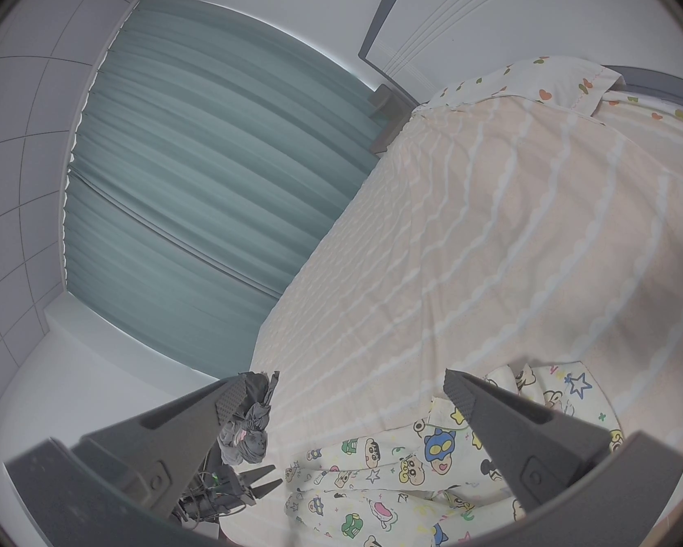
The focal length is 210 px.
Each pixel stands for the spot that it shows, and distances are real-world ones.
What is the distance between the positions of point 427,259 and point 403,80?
3.371 feet

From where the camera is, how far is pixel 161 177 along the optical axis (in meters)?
1.223

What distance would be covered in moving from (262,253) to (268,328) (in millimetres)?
604

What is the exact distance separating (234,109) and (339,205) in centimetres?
103.1

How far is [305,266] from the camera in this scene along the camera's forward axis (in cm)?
138.5

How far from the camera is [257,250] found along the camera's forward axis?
5.348ft

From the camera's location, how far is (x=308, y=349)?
2.373 feet

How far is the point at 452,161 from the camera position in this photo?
373 millimetres

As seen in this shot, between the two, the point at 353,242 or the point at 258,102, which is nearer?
the point at 353,242

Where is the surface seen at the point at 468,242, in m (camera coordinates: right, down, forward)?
(0.229, -0.055, 0.344)

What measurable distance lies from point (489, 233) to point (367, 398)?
1.236 feet

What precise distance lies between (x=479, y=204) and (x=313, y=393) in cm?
60.4

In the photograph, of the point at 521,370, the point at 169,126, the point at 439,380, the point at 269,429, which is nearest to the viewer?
the point at 521,370

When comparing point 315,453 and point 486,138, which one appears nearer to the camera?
point 486,138

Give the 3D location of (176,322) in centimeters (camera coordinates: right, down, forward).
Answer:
(-170.7, 50.8, 182.0)

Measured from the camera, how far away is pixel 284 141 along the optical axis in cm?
127.9

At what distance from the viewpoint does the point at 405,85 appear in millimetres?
847

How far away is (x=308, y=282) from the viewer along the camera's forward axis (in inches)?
45.34

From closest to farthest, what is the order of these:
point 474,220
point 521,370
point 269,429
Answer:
point 521,370
point 474,220
point 269,429

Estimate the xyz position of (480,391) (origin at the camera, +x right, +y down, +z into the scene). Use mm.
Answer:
(51, 43, 63)

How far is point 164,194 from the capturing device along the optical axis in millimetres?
1287

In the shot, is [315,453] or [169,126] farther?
[169,126]

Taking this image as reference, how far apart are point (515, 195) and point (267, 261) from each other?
167.9cm
